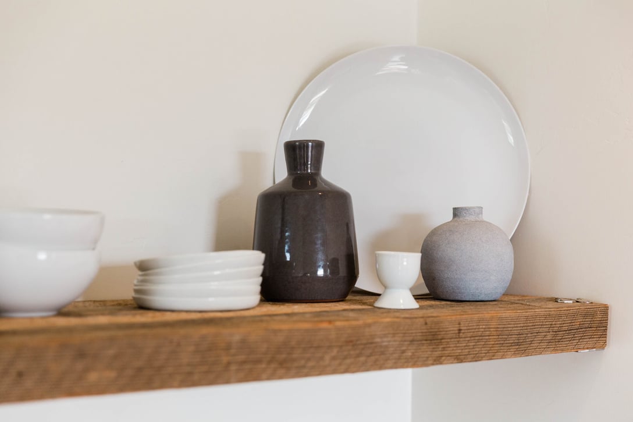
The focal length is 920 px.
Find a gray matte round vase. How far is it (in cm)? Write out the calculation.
Location: (467, 258)
Edge pixels: (425, 284), (505, 234)
Size in pixels = √((505 - 425)² + (284 - 234)²) = 94 px
Real size ≈ 11.0 cm
Depth = focal length · real size / size in pixels = 920 · 11.0 / 94 = 107.7 cm
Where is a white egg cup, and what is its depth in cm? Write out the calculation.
Location: (397, 279)
Edge pixels: (396, 308), (398, 252)
Size in pixels = √((398 - 396)² + (308 - 252)²) = 56 px
Real size ≈ 6.2 cm
Depth = focal length · real size / size in pixels = 920 · 6.2 / 56 = 101.9 cm
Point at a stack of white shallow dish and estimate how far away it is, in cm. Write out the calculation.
Location: (201, 280)
Edge pixels: (135, 286), (260, 277)
Size in pixels = √((260 - 135)² + (286 - 277)²) = 125 px
Real size ≈ 12.8 cm
Depth = focal length · real size / size in pixels = 920 · 12.8 / 125 = 94.2 cm
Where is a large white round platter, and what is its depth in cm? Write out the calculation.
Location: (411, 146)
Edge pixels: (295, 100), (527, 190)
Size in pixels = √((527 - 295)² + (190 - 100)²) = 249 px
Real size ≈ 33.2 cm
Depth = focal length · real size / size in pixels = 920 · 33.2 / 249 = 122.7 cm
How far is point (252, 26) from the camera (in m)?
1.212
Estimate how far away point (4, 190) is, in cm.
104.1
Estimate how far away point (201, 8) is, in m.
1.173
